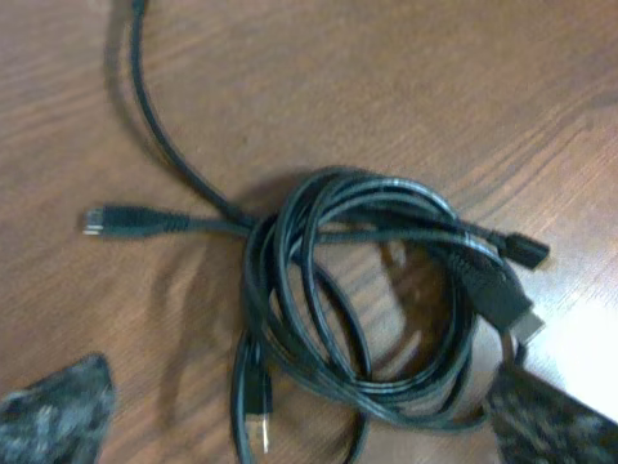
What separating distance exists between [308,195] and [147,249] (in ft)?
0.260

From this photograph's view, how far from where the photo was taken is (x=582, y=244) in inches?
10.29

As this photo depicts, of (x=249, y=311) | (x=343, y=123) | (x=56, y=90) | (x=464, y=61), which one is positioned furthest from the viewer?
(x=464, y=61)

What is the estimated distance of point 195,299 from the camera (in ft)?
0.635

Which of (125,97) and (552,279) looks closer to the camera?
(125,97)

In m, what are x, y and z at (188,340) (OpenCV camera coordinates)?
(-0.054, 0.049, 0.188)

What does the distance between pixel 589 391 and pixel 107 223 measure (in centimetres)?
26.9

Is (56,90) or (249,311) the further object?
(56,90)

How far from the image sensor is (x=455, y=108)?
26.6cm

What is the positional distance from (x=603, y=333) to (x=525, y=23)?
22.4cm

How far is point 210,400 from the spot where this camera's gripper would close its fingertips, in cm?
10.5

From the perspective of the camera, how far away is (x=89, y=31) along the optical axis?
21.9 cm

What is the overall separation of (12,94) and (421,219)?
0.210 m

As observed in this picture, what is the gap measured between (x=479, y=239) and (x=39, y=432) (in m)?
0.196

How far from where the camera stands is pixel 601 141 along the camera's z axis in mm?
292

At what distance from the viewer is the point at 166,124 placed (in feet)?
0.704

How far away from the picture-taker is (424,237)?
210 mm

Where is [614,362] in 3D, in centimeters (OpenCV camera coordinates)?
(18.0, 7.7, 24.2)

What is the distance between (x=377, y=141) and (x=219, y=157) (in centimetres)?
9.2

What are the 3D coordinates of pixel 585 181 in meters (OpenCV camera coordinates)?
(0.185, -0.034, 0.277)

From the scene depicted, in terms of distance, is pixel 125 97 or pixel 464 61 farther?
pixel 464 61

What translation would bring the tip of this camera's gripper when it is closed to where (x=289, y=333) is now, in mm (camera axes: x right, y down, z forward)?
(-8, 8, 80)

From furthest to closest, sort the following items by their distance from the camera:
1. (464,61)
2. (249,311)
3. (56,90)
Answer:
(464,61) > (56,90) > (249,311)

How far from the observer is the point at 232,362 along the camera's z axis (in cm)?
19.0

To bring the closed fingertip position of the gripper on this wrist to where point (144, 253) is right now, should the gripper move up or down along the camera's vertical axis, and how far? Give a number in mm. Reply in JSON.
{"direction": "up", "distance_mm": 24}

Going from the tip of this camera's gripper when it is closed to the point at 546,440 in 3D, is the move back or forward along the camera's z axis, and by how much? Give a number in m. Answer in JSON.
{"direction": "back", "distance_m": 0.019}

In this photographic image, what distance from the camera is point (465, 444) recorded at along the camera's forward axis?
0.206 m
